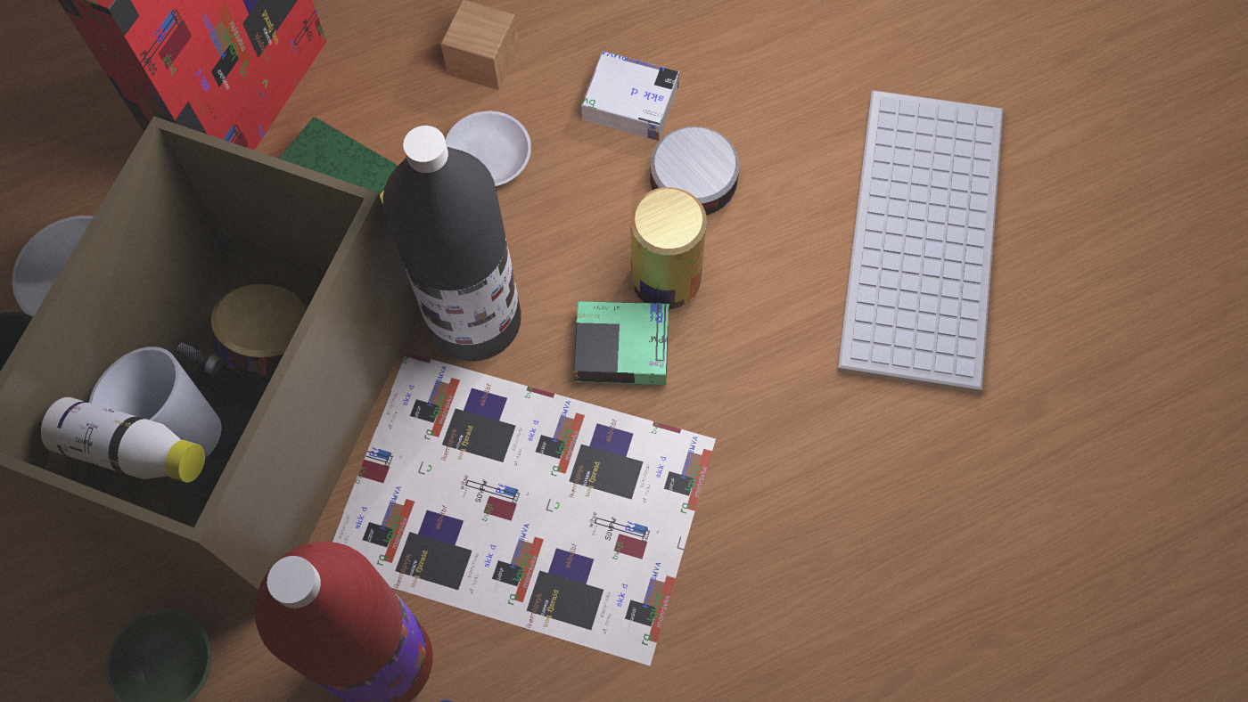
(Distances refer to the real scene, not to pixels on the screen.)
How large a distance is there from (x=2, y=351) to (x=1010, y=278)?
36.01 inches

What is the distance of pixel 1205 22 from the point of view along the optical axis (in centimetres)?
135.1

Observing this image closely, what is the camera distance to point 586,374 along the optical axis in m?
1.19

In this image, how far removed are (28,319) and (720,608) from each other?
25.07 inches

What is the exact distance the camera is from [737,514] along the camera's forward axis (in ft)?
3.81

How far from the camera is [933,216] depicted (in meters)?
1.25

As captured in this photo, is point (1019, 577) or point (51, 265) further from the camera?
point (51, 265)

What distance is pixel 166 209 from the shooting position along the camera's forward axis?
1.11 m

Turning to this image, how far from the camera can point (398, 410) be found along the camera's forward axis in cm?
120.0

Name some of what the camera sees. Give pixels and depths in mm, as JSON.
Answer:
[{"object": "box", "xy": [621, 343], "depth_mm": 1194}]

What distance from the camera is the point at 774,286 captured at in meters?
1.24

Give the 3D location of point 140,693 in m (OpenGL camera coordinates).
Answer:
(-0.402, -0.285, -1.097)

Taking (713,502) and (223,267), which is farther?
(223,267)

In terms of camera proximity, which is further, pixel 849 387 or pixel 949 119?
pixel 949 119

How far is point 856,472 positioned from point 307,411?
479 millimetres

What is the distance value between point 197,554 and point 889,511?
579 mm

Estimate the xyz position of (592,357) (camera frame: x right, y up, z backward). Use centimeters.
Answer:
(-2.9, -0.6, -118.9)

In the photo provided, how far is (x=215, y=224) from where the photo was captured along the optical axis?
47.54 inches
